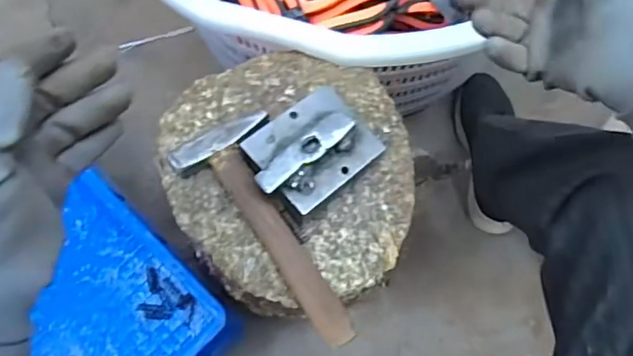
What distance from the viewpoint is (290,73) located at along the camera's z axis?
52.2cm

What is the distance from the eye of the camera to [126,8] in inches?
38.74

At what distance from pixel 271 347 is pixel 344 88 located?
40.7 cm

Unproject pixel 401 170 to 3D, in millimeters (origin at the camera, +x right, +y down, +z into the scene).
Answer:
(78, -7, 493)

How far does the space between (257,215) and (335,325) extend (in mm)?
109

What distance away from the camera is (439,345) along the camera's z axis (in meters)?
0.77

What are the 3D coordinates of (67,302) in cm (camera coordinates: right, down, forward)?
(-33.3, 16.7, 76.1)

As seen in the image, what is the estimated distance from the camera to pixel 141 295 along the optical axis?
2.488 ft

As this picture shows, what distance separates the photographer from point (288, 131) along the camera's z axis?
1.525ft

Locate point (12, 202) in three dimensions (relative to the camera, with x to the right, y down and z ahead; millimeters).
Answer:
(-133, 11, 248)

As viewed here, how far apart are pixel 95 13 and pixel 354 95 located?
2.087ft

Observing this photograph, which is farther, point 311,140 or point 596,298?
point 311,140

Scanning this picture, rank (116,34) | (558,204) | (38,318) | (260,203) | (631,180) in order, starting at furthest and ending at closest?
(116,34)
(38,318)
(260,203)
(558,204)
(631,180)

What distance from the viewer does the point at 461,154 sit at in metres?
0.83

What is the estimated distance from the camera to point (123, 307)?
2.499ft

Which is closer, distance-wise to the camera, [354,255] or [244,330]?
[354,255]

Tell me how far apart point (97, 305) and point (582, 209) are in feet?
2.08

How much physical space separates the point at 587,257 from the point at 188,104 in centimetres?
36.0

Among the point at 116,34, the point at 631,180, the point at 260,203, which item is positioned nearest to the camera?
the point at 631,180

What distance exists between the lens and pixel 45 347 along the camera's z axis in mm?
742

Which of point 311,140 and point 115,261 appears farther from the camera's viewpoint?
point 115,261

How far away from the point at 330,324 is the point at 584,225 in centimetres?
20.5

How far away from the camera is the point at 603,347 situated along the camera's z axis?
367 mm
